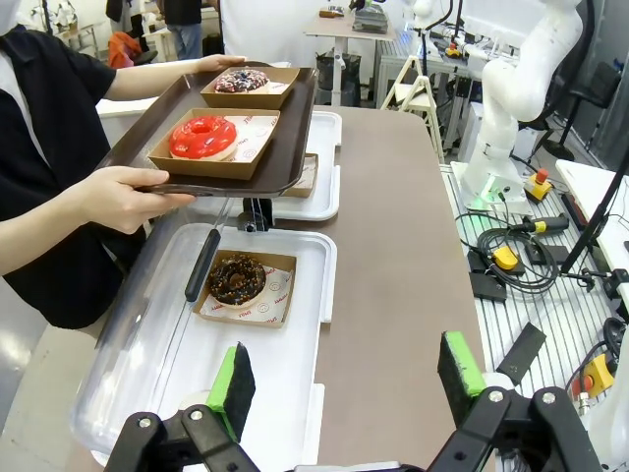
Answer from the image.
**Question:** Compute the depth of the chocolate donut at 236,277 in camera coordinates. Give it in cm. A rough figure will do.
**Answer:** It's roughly 56 centimetres from the lens.

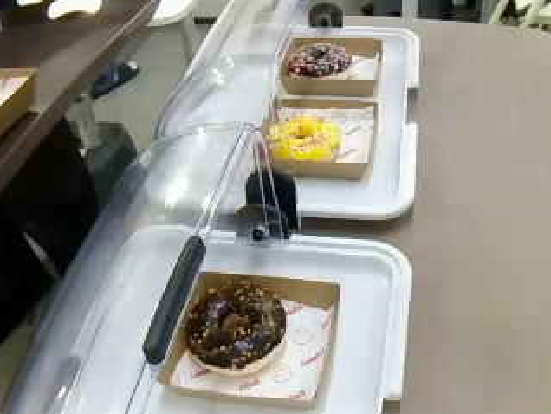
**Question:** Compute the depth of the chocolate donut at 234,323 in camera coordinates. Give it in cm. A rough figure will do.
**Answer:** It's roughly 56 centimetres from the lens.

